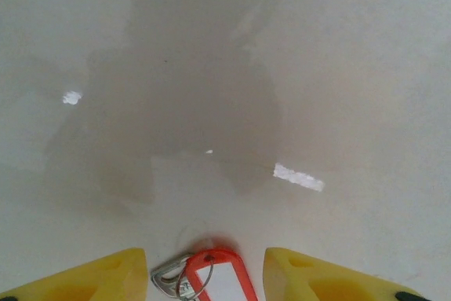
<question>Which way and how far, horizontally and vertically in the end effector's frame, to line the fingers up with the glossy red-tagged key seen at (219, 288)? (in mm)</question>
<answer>In the gripper's own frame, pointing the fingers straight at the glossy red-tagged key seen at (219, 288) calls for a shift of 6 mm to the right and 30 mm down.</answer>
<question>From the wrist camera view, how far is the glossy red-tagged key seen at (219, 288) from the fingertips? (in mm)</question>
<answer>The fingertips are 34 mm from the glossy red-tagged key seen at (219, 288).</answer>
